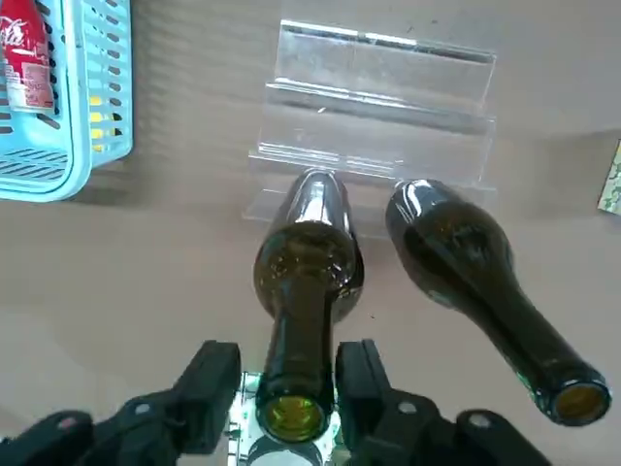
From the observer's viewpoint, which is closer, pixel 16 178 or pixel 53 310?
pixel 16 178

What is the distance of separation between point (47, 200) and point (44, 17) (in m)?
0.291

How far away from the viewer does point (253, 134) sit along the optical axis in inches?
21.90

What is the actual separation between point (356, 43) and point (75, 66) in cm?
34.4

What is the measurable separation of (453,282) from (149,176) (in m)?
0.494

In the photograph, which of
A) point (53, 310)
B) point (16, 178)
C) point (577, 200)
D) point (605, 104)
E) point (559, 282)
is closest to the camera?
point (16, 178)

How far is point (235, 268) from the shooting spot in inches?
24.47

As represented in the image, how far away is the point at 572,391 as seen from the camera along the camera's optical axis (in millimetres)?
153

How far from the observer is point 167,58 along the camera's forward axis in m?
0.529

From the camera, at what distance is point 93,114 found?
0.444 meters

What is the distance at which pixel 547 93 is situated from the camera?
523 millimetres

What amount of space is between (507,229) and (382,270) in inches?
8.05

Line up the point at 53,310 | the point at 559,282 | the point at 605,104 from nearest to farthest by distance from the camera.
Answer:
the point at 605,104
the point at 559,282
the point at 53,310

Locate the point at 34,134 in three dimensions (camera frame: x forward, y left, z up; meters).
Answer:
(0.562, 0.422, 0.155)

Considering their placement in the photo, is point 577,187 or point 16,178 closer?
point 16,178

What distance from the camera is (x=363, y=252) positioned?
605 mm

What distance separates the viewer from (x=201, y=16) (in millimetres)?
511

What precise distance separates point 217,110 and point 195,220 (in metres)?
0.175

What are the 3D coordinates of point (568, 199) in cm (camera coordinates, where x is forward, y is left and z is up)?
(56.7, -38.8, 5.7)

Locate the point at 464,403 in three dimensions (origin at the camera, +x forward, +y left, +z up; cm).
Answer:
(68.7, -27.8, -30.7)

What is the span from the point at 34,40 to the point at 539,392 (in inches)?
26.12

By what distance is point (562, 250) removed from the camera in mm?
592
